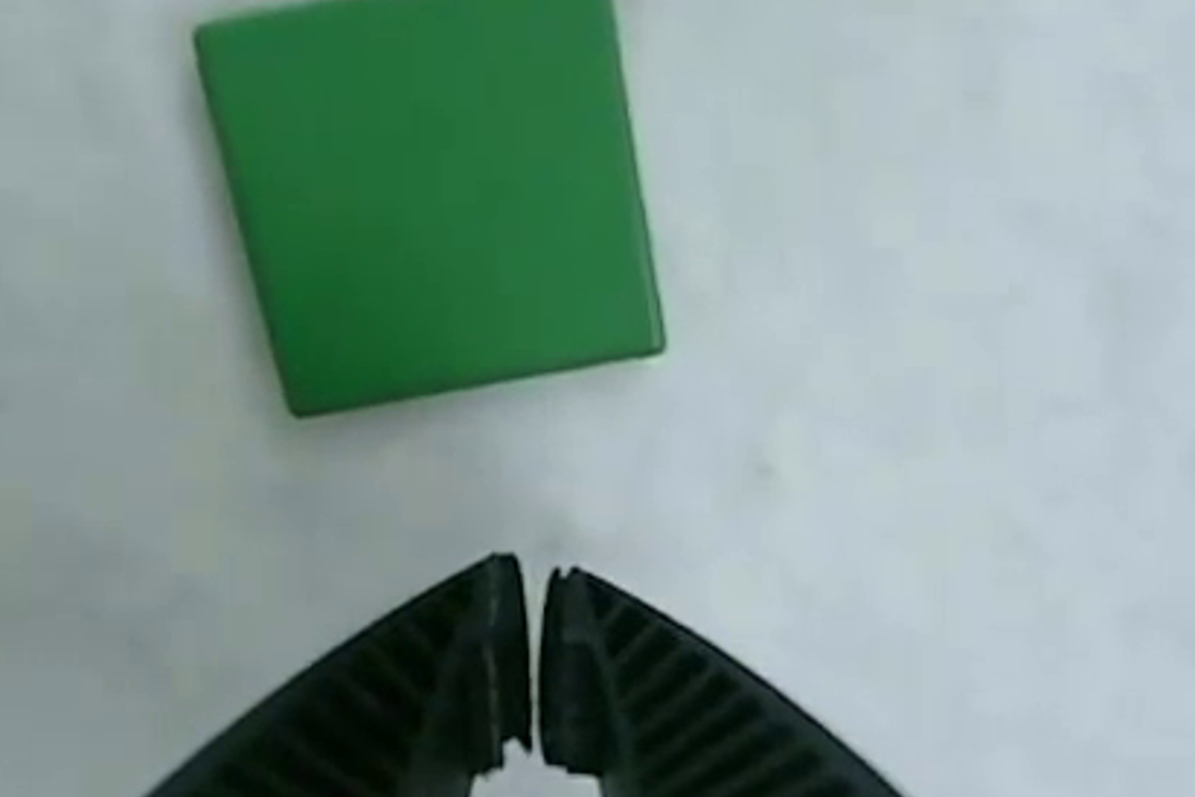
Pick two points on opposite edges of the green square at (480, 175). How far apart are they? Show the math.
Physical size ≈ 3.5 cm
Opposite edges: (236, 219), (634, 148)
Size in the image = √((634 − 236)² + (219 − 148)²) = 404 px
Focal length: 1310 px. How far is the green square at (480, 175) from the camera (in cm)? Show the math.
Distance = focal length × physical size ÷ size in the image = 1310 × 3.5 ÷ 404 = 11.3 cm
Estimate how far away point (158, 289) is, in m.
0.126
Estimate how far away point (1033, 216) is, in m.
0.126
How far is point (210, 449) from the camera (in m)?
0.131
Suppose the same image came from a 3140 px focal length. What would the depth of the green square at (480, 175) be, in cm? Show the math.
Distance = focal length × physical size ÷ size in the image = 3140 × 3.5 ÷ 404 = 27.2 cm
